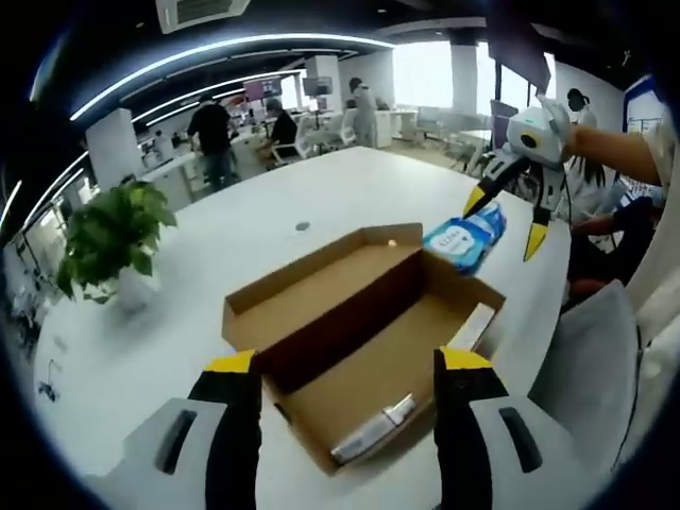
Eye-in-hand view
The direct distance between the surface at (298, 315) and the surface at (337, 285) works out to 3 inches.
Measured from the camera, the surface at (423, 372) is 10 inches away.
From the lens, the surface at (425, 84) is about 150 inches away.
From the look of it, the surface at (198, 135) is 74 inches from the camera.
